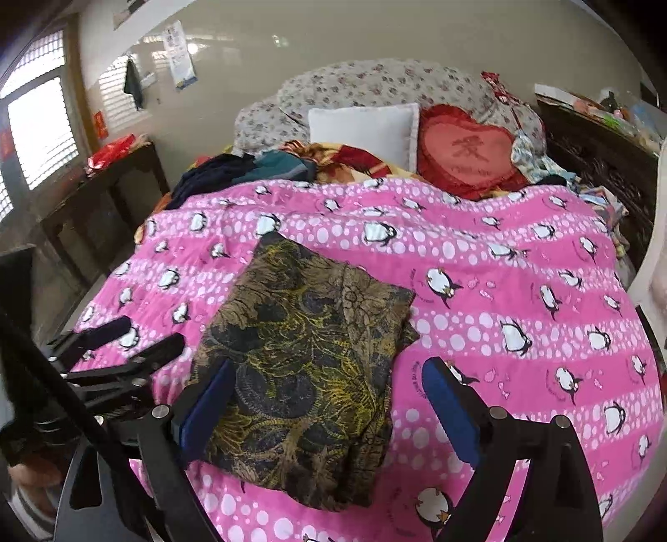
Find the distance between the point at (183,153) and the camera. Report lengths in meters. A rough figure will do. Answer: 1.40 m.
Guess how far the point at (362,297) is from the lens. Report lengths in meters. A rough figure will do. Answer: 0.28 m.
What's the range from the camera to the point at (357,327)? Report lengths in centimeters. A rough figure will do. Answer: 25 cm.
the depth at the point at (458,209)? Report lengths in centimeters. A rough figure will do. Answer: 50 cm.
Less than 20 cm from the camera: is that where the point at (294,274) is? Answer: No.
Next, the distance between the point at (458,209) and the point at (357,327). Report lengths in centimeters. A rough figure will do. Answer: 42 cm.
